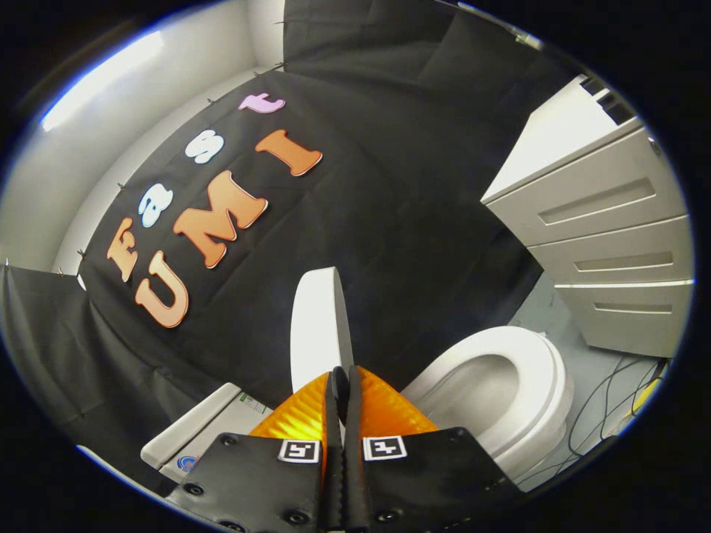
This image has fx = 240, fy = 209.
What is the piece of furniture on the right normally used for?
Storing things in drawers
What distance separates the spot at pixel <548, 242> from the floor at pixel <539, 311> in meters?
The spot at pixel <548, 242> and the floor at pixel <539, 311> sit about 0.62 m from each other.
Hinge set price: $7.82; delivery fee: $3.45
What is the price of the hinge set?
The hinge set costs $7.82.
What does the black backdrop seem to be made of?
It seems to be made of fabric.
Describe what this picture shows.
A fisheye view from a gripper with orange fingers shows a white toilet, a white drawer cabinet and a black backdrop with colourful letters on it.
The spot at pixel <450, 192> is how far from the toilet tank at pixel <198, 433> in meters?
The 3D distance between the toilet tank at pixel <198, 433> and the spot at pixel <450, 192> comes to 1.25 m.
